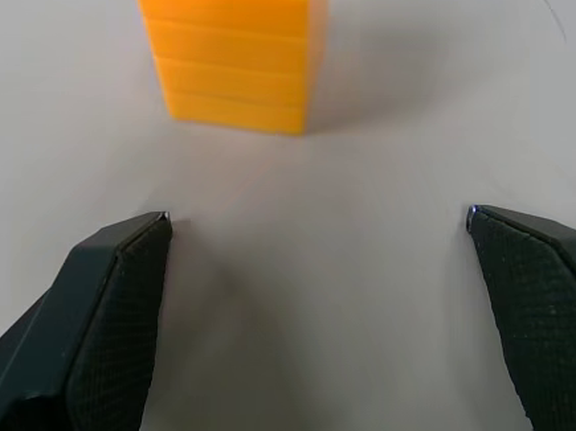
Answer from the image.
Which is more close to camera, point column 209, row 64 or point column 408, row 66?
point column 209, row 64
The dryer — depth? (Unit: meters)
not in this picture
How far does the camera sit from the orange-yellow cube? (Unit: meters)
0.088 metres
